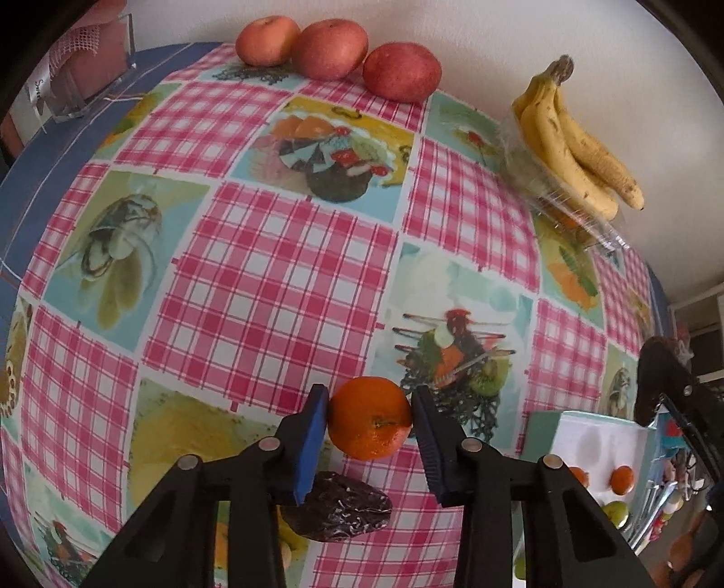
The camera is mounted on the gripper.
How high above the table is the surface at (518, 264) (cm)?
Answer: 0.0
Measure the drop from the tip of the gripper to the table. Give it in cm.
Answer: 1.5
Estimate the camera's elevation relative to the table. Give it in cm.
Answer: 14.6
